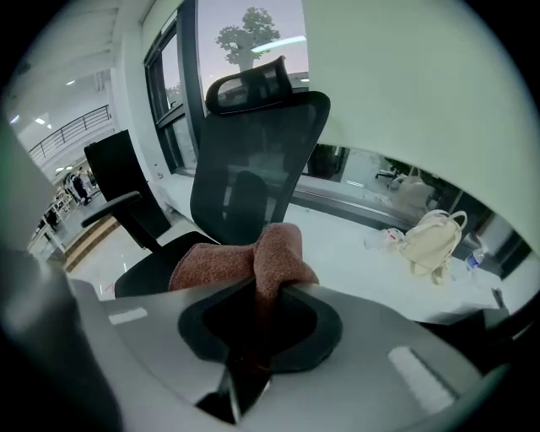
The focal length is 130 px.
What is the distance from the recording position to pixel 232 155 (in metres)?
0.417

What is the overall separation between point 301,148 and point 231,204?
28.1 cm

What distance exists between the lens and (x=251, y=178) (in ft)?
1.255

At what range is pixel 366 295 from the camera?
344 mm

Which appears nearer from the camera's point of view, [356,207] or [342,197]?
[356,207]

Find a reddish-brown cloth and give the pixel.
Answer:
(245, 258)

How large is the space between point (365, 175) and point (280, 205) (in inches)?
28.29

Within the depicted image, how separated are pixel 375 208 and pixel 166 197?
1.980 m

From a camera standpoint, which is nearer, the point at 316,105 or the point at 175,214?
the point at 316,105

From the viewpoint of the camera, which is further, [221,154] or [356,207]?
[356,207]

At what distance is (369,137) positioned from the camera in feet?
0.991

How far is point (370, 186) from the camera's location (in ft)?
2.248

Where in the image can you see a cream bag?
(430,237)

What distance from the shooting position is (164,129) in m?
1.190

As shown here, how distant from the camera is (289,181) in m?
0.322

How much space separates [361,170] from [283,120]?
671 millimetres

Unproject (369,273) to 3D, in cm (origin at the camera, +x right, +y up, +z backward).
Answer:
(39.1, -23.7, -39.1)

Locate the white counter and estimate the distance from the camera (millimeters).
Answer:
(355,240), 502 millimeters

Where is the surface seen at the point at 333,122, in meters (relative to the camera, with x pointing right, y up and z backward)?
(0.213, 0.293, -0.337)

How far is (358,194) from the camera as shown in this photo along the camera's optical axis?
682 mm
